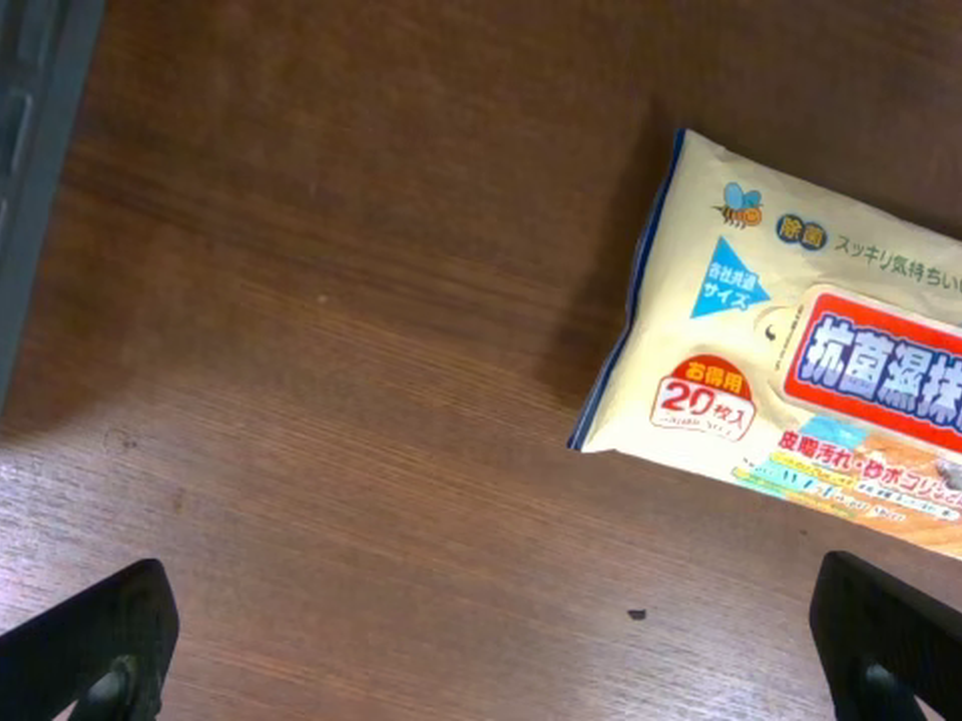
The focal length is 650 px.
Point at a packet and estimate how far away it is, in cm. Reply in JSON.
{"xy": [864, 371], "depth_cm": 25.4}
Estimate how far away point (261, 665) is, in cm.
29.2
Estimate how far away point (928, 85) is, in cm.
27.4
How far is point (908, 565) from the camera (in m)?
0.295
